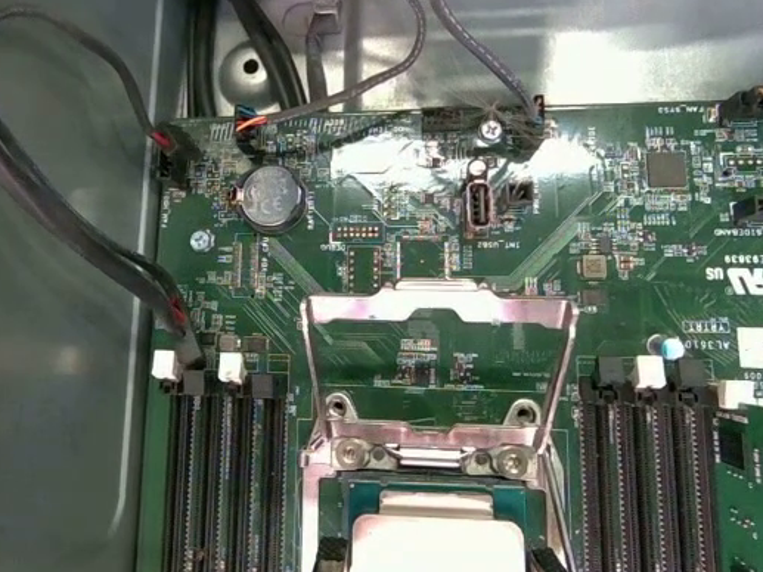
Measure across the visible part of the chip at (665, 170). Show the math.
Real size ≈ 1.2 cm
Opposite edges: (647, 170), (686, 170)
Apparent size = 686 − 647 = 39 px
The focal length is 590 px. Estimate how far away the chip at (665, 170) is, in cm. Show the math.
Depth = focal length × real size / apparent size = 590 × 1.2 / 39 = 18.2 cm
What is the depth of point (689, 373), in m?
0.151
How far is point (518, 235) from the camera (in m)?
0.181
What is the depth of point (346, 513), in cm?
15.0
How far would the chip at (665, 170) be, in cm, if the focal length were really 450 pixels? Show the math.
Depth = focal length × real size / apparent size = 450 × 1.2 / 39 = 13.8 cm
